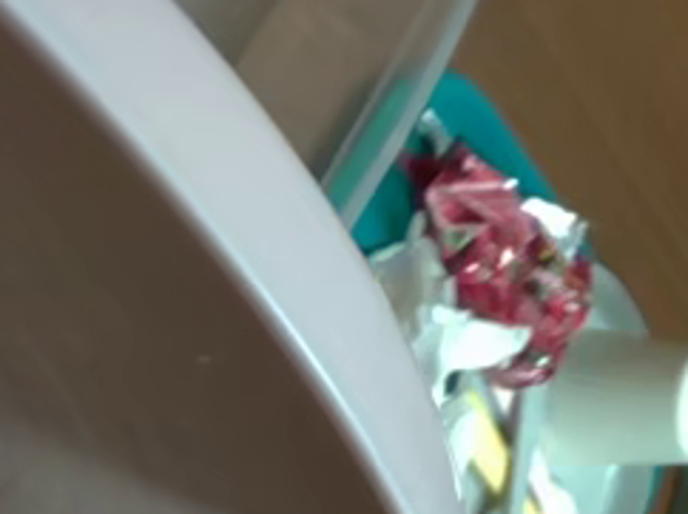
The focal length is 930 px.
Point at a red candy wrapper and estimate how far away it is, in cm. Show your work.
Pixel: (507, 237)
Opposite edges: (476, 157), (559, 360)
Apparent span = √((559 − 476)² + (360 − 157)²) = 219 px
Real span ≈ 9.8 cm
Depth = focal length × real span / apparent span = 930 × 9.8 / 219 = 41.6 cm
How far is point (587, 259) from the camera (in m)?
0.48
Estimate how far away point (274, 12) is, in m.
0.36
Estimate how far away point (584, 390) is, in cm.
46.7
